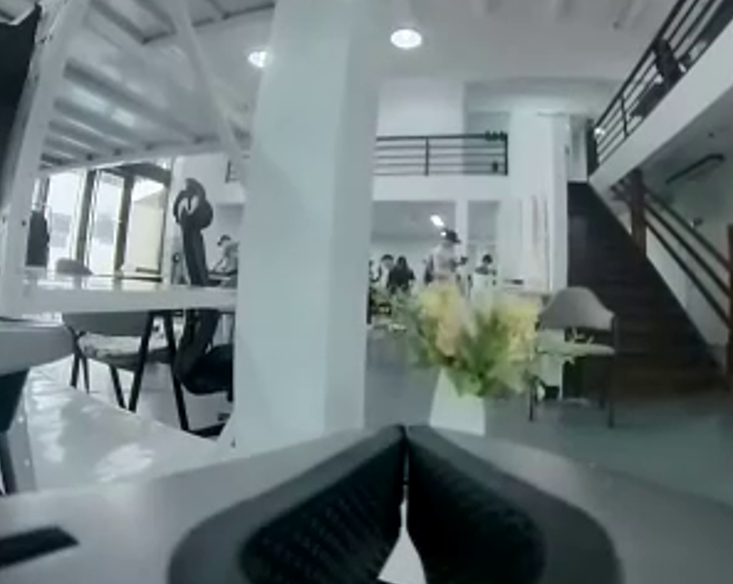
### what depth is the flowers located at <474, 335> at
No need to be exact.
Roughly 0.4 meters.

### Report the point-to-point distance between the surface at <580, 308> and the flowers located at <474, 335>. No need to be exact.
Around 2.2 meters.

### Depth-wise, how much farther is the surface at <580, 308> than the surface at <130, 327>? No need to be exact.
By about 0.9 meters.

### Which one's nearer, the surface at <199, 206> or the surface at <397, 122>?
It's the surface at <199, 206>.

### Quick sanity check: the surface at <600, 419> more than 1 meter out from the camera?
yes

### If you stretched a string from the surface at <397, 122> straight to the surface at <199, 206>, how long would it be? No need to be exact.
That's roughly 5.4 meters.

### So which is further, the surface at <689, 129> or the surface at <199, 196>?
The surface at <689, 129> is further away.

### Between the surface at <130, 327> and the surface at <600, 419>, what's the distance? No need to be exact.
They're about 2.4 meters apart.

